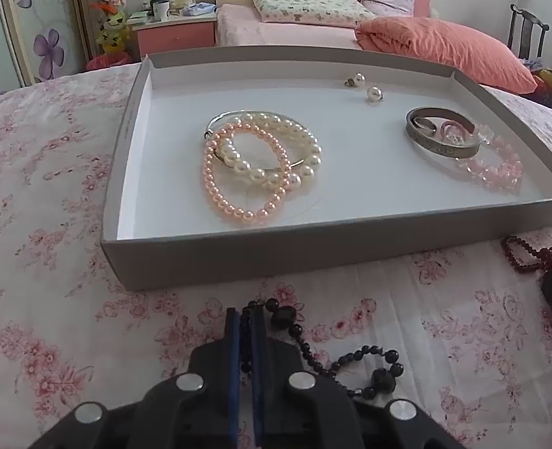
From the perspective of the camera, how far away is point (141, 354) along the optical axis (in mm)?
112

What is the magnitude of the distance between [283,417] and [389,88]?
303 millimetres

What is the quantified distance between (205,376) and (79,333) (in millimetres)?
71

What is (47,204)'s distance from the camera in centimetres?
16.0

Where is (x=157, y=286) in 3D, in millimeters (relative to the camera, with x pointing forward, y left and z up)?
(128, 49, -26)

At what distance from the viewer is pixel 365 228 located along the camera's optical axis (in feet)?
0.411

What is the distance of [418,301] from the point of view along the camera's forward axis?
13.9 cm

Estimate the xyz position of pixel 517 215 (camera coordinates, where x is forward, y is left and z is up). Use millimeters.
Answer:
(152, -142, 7)

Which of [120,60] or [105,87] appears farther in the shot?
[120,60]

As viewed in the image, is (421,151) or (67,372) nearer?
(67,372)

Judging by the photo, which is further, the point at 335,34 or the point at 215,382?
the point at 335,34

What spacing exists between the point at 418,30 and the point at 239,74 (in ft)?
3.492

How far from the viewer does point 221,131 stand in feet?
0.628

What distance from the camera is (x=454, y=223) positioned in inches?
5.50

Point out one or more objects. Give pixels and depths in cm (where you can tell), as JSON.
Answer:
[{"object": "metal bangle", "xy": [442, 139]}, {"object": "black bead string", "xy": [383, 380]}, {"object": "pink nightstand", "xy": [174, 33], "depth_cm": 150.3}, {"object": "grey tray", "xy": [341, 245], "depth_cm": 13.2}]

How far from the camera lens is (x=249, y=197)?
0.560 feet

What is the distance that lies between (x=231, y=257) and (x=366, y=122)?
170 mm

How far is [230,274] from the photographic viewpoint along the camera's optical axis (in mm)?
131
